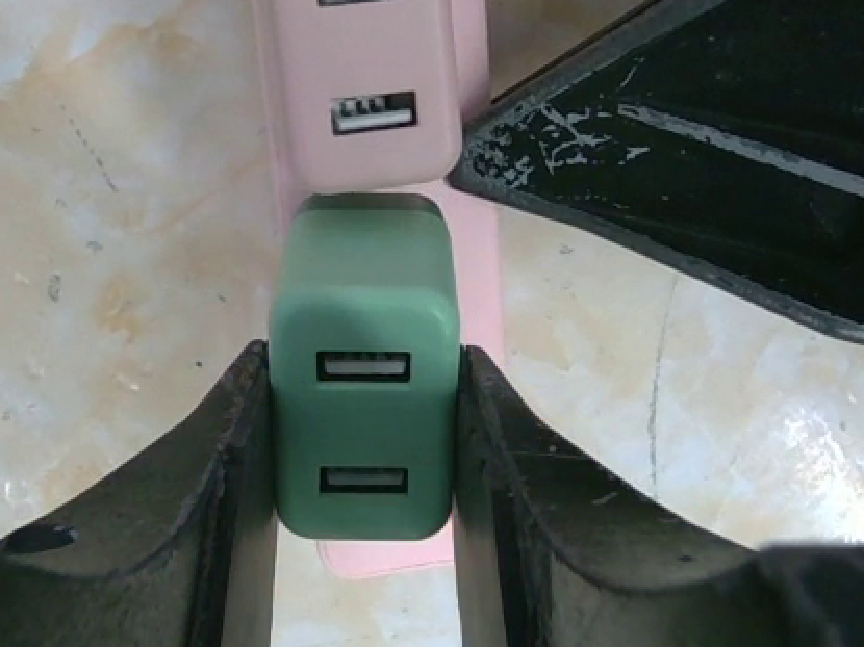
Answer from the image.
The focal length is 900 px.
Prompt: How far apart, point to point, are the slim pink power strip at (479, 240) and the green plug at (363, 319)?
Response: About 6.6 centimeters

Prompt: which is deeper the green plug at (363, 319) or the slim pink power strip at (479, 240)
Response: The slim pink power strip

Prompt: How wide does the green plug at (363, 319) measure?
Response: About 2.5 centimeters

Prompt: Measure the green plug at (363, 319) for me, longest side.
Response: About 5.0 centimeters

